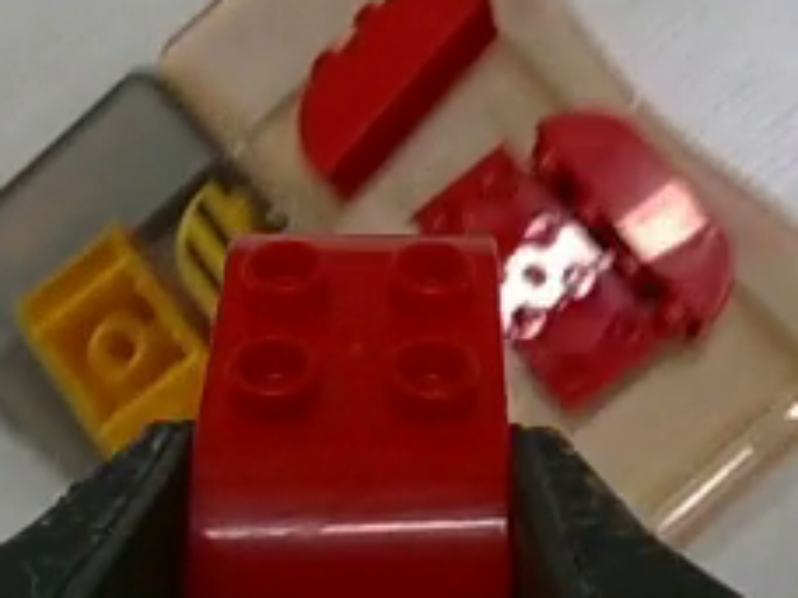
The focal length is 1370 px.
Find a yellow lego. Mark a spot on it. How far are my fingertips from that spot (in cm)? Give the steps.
Where the fingertips would meet: pixel (348, 452), depth ≈ 14.9 cm
Yellow lego: pixel (106, 333), depth ≈ 32.5 cm
Forward = object depth - fingertip depth = 32.5 - 14.9 = 17.6 cm
Right of the fingertips ≈ -6.4 cm
Down from the fingertips ≈ -0.9 cm
Distance = √(forward² + right² + down²) = √(17.6² + (-6.4)² + (-0.9)²) = 18.7 cm
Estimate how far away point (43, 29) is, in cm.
38.5
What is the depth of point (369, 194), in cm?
36.3
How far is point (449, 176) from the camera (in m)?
0.361
